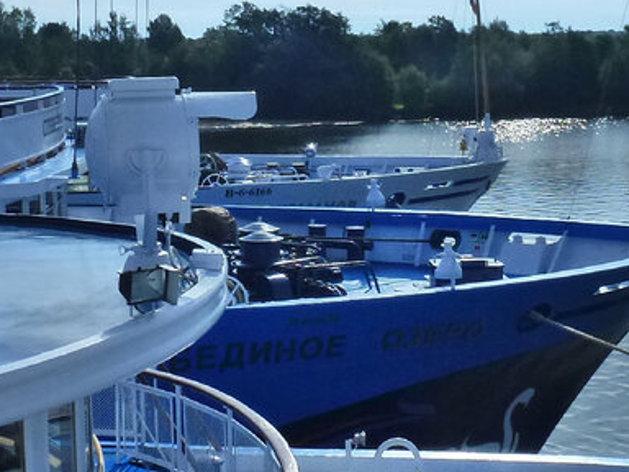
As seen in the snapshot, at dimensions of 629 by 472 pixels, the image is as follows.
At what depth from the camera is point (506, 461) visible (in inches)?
438

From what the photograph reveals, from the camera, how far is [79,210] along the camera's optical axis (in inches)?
897

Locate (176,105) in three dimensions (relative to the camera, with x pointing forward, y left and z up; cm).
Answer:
(701, 86, 80)

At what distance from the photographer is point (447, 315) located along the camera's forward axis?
16.8 meters

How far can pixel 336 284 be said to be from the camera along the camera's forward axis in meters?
17.8

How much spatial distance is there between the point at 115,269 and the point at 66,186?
528 inches

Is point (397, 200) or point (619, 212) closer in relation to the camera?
point (397, 200)

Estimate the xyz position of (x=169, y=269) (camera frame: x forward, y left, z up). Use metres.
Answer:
(5.89, 0.75, -0.17)

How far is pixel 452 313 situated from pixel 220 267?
394 inches

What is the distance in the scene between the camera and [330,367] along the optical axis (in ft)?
52.8

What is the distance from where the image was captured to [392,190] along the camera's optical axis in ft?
114

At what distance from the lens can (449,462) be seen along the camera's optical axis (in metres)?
11.1

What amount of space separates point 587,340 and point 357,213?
5.99 metres

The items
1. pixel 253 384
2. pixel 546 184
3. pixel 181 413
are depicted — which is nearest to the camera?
pixel 181 413

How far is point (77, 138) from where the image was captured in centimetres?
3066

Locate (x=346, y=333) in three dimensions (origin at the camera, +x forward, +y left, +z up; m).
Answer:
(16.06, -0.43, -1.35)

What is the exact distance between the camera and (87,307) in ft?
21.2

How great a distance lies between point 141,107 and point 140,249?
116cm

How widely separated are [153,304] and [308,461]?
526cm

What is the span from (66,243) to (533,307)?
33.7 feet

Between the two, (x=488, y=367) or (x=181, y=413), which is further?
(x=488, y=367)

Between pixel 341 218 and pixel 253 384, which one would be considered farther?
pixel 341 218

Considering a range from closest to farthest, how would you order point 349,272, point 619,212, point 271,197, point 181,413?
point 181,413 < point 349,272 < point 271,197 < point 619,212
